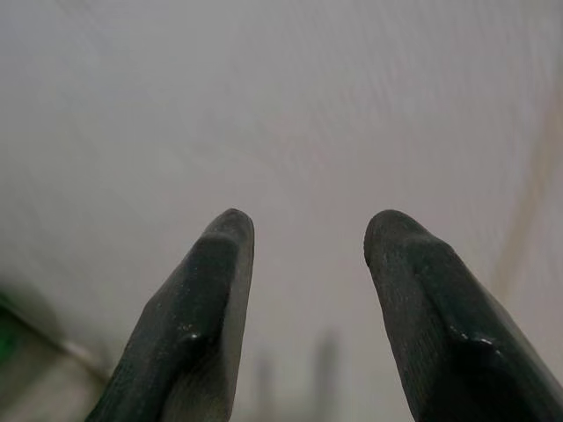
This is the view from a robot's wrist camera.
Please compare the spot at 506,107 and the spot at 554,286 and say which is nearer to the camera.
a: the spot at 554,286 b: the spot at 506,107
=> b: the spot at 506,107
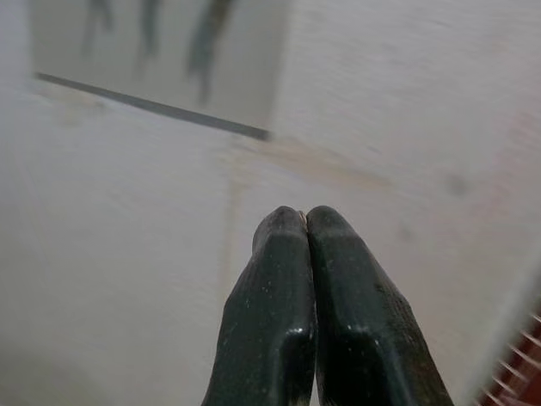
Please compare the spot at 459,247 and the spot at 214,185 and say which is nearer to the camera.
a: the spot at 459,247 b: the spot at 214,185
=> a: the spot at 459,247
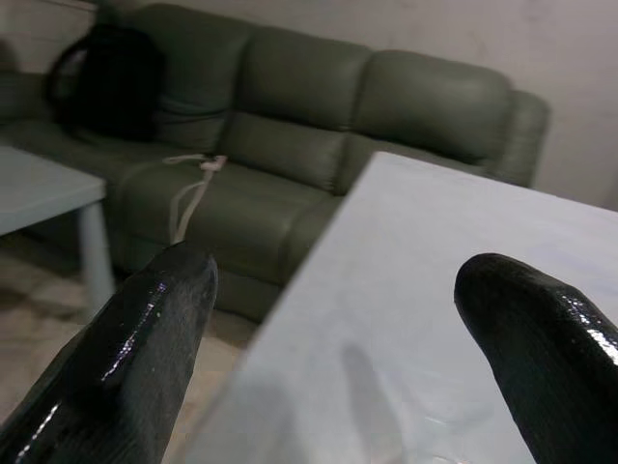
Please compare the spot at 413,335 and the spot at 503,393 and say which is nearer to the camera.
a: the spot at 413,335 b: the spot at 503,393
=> b: the spot at 503,393
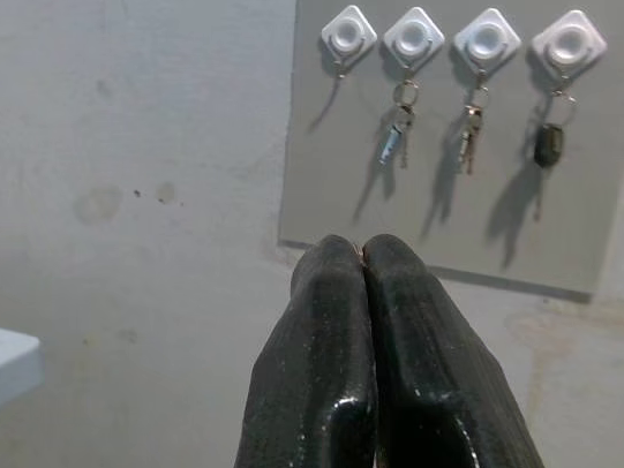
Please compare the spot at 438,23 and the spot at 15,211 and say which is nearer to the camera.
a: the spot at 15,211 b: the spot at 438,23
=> b: the spot at 438,23
